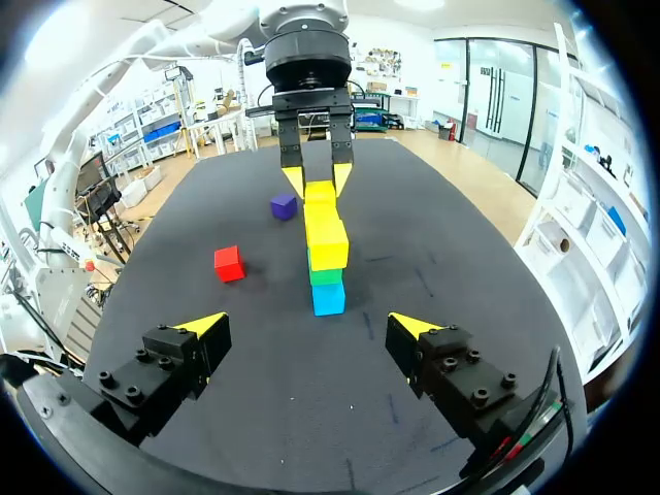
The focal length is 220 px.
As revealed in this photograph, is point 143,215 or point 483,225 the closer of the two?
point 483,225

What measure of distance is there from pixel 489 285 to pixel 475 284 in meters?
0.024

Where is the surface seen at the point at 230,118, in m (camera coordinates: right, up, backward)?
(-0.818, 1.173, -1.749)

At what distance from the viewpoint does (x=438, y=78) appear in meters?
3.221

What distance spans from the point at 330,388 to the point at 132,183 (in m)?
3.417

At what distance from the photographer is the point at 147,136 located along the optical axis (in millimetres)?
3067

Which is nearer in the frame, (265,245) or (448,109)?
(265,245)

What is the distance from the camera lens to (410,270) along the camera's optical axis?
253mm

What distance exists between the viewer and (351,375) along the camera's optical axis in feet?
0.542

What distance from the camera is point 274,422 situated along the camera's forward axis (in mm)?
133

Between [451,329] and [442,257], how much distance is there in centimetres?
23.2

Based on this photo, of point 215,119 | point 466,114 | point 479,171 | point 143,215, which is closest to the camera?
point 215,119

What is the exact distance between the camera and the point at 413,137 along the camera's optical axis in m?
3.361

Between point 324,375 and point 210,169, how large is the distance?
58.8 centimetres

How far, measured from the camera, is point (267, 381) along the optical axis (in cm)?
16.4

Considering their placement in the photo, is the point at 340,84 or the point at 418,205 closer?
the point at 340,84

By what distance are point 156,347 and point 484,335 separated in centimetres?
27.8

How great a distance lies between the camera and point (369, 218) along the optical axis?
0.337 m

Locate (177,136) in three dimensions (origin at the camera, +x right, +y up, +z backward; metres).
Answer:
(-2.762, 2.074, -3.380)

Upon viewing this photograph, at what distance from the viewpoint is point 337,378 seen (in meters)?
0.164

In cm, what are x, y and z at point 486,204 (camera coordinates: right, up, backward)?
(174.9, 36.0, -171.0)

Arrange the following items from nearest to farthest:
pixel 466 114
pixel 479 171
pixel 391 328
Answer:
pixel 391 328, pixel 479 171, pixel 466 114
